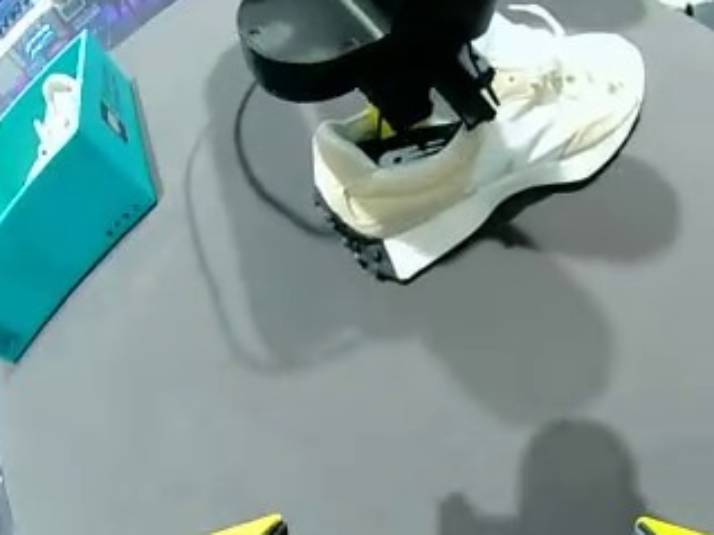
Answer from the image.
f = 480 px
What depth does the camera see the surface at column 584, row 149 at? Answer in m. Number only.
0.314
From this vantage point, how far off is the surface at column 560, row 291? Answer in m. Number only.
0.302
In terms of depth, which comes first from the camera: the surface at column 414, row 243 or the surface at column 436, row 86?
surface at column 436, row 86
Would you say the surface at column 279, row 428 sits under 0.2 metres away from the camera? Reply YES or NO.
NO
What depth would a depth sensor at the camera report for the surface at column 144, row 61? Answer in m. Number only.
0.738
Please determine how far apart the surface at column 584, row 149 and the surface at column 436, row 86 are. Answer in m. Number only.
0.153
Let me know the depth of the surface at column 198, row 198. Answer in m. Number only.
0.478
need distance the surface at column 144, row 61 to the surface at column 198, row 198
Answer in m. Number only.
0.459
